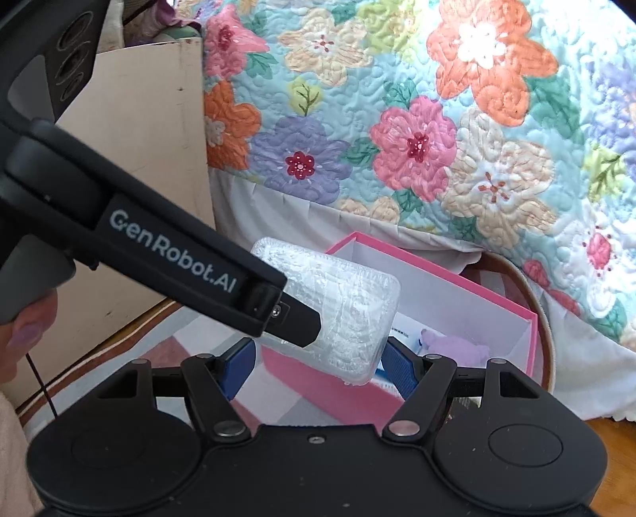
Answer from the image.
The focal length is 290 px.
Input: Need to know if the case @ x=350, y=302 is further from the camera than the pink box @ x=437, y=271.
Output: No.
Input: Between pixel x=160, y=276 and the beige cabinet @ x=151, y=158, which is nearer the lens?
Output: Pixel x=160, y=276, by the look of it.
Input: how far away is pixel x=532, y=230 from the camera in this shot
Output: The camera is 10.6 inches from pixel x=532, y=230.
